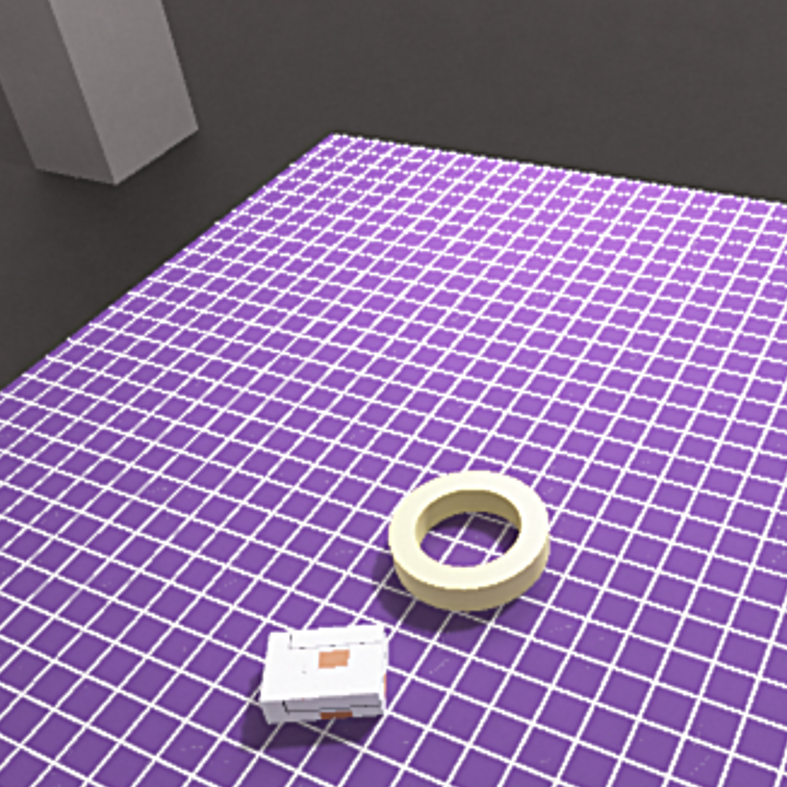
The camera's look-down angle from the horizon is 38 degrees.
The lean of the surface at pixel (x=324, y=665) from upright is 90 degrees.
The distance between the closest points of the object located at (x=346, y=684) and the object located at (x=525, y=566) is 0.04 metres.
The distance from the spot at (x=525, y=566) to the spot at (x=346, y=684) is 0.14 metres.
